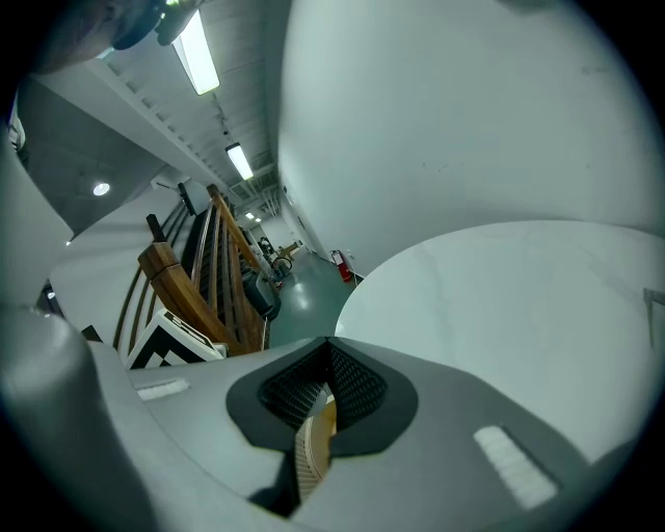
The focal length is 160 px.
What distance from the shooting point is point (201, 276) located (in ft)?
3.608

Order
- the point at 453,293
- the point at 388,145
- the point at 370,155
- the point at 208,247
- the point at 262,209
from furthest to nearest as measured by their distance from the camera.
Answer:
the point at 262,209, the point at 208,247, the point at 370,155, the point at 388,145, the point at 453,293

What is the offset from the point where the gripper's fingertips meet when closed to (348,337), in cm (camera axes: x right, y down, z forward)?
(4.2, 8.4, 16.4)

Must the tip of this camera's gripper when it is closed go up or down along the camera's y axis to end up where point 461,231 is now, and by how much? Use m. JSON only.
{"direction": "up", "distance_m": 0.144}

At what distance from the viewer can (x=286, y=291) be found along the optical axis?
9.718 ft

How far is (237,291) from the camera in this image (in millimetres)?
1630

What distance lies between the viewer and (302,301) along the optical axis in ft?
7.474

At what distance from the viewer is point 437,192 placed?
0.487 m

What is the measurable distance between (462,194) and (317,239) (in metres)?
2.575

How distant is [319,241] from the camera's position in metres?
2.827

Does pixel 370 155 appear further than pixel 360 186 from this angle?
No

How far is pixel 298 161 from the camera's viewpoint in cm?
158.6

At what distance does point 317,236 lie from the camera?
2772 mm

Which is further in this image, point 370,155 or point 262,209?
point 262,209

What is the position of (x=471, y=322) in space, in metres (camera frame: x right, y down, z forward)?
(0.200, 0.085, 0.170)

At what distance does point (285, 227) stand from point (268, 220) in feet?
1.569

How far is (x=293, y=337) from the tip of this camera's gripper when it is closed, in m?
1.757

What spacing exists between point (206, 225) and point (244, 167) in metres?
1.346

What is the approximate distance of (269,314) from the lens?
2063 mm

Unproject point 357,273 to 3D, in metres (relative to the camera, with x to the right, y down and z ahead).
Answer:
(0.347, 0.141, 1.888)

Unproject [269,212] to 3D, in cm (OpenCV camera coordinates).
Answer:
(-158.4, -132.0, 394.1)

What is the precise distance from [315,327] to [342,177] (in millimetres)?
1455

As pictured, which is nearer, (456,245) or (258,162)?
(456,245)

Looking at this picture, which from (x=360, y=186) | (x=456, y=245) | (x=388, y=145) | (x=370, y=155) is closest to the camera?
(x=456, y=245)

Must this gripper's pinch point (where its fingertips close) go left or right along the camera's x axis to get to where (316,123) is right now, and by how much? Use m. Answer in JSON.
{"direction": "left", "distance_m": 0.082}

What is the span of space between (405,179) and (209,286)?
1.455m

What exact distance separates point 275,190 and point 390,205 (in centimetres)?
362.8
